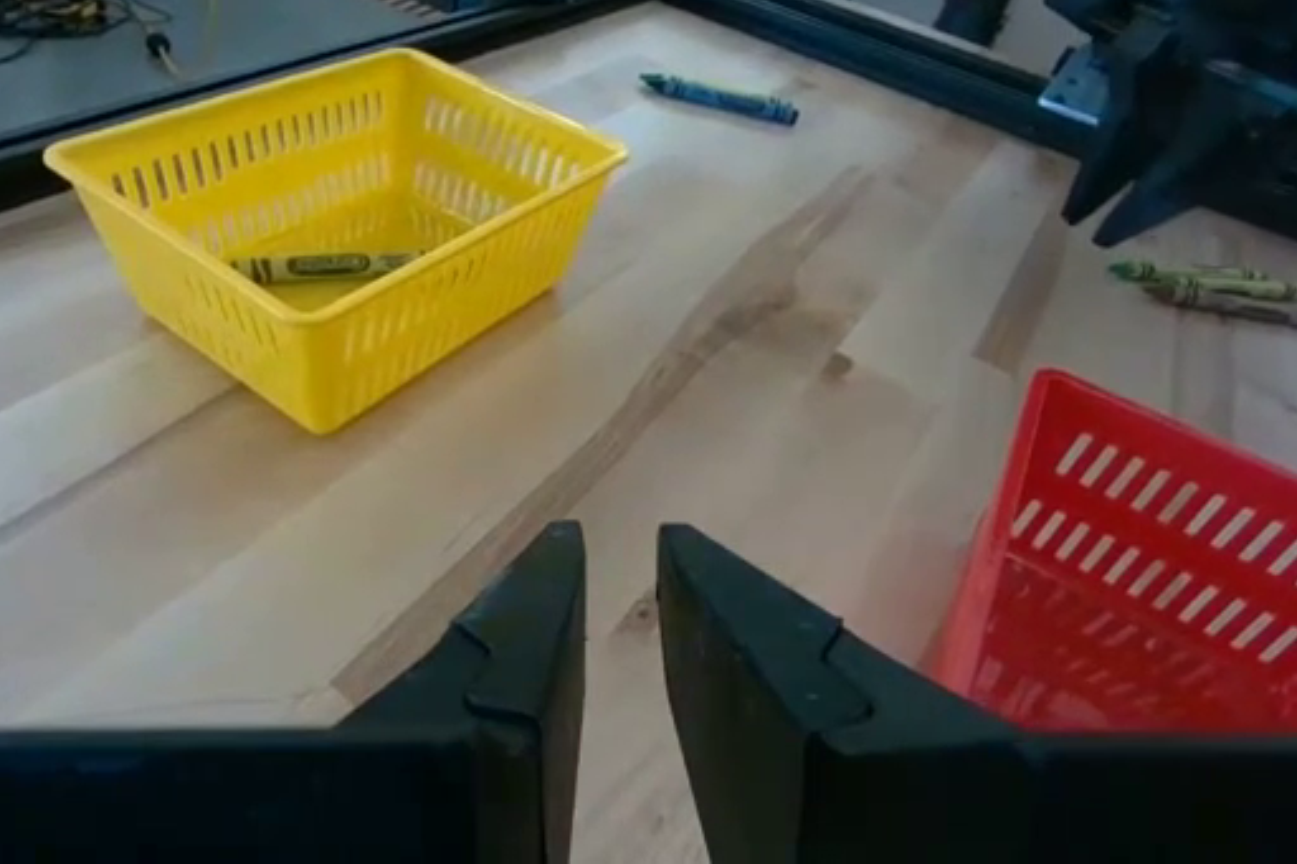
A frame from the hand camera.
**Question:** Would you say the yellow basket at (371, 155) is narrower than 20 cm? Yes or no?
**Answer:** yes

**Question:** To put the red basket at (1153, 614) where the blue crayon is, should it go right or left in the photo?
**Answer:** left

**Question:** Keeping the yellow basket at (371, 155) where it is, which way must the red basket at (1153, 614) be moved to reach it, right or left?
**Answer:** left

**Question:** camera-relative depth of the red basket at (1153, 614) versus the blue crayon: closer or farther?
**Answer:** closer

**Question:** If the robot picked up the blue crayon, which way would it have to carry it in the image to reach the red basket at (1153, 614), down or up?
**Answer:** down

